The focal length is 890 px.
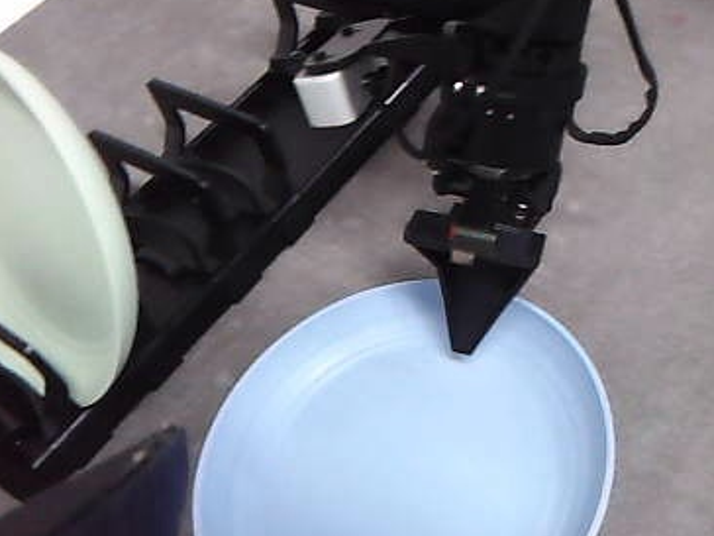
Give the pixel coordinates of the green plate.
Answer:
(12, 230)

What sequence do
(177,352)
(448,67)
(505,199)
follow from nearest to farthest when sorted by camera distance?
(448,67), (505,199), (177,352)

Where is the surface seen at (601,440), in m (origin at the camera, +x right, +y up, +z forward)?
(0.109, -0.078, 0.389)

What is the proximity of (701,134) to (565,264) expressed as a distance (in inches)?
4.77

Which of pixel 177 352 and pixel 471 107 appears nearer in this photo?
pixel 471 107

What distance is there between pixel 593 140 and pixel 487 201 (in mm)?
128

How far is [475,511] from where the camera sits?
40.6cm

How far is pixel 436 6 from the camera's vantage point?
35.7 centimetres

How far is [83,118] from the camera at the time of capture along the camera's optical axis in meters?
0.69

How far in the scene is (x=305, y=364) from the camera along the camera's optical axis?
47.4 cm

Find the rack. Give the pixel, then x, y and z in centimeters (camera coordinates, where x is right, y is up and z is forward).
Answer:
[199, 218], at (-9.4, 3.0, 55.3)

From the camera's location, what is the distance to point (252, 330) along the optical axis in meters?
0.52

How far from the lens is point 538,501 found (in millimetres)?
398

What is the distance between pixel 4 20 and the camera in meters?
0.82

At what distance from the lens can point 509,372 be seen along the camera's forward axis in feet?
1.45

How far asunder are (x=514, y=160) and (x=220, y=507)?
214 mm

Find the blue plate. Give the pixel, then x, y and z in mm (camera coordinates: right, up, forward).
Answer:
(405,485), at (23, -104, 426)

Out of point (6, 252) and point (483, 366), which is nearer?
point (483, 366)

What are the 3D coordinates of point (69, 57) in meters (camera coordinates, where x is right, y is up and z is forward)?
(-0.228, 0.168, 0.752)

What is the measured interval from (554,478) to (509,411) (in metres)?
0.04
